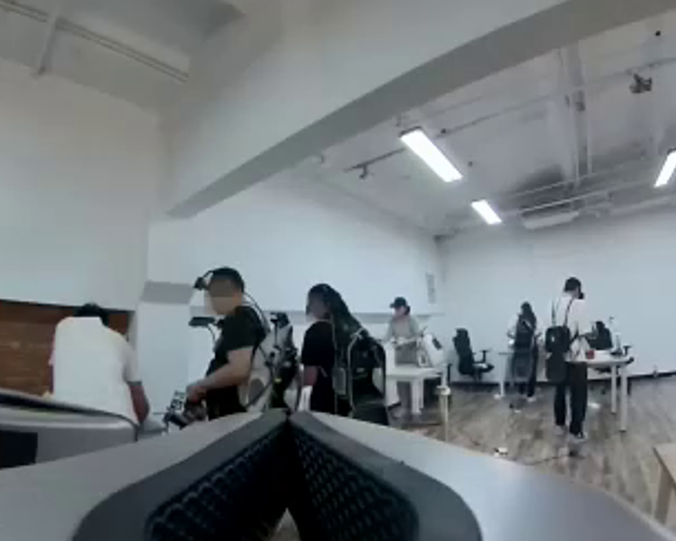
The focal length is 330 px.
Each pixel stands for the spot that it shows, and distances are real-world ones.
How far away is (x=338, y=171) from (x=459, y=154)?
1541 millimetres

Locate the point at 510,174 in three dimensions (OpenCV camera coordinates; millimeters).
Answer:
(2507, -1344, 4468)

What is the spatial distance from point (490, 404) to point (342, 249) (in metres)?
3.209

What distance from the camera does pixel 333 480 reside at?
0.086 m

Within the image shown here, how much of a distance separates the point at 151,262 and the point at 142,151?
87.3 cm

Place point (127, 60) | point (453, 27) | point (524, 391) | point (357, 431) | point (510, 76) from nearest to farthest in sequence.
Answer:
point (357, 431) < point (453, 27) < point (127, 60) < point (510, 76) < point (524, 391)

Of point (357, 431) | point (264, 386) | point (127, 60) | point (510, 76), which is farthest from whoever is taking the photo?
point (510, 76)

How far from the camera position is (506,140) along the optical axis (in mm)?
3673

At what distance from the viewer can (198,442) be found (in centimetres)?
8.4

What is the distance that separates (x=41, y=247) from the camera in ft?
5.071

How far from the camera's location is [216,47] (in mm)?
1825

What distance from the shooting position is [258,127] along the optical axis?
151.3 centimetres

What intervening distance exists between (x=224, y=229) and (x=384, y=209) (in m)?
2.923

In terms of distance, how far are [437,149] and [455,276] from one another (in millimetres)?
3691

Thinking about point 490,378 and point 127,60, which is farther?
point 490,378

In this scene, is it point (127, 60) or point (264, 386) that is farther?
point (127, 60)

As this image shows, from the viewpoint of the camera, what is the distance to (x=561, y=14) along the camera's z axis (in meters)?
0.760

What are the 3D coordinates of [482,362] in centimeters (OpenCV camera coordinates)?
(258.8, 164.6, 575.4)

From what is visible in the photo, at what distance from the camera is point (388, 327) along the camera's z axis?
4.587 metres

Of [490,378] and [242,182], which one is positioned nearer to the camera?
[242,182]

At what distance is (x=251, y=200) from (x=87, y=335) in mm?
1965

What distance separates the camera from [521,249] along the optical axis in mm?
5458

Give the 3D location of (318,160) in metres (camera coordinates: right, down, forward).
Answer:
(-0.199, -1.177, 3.439)
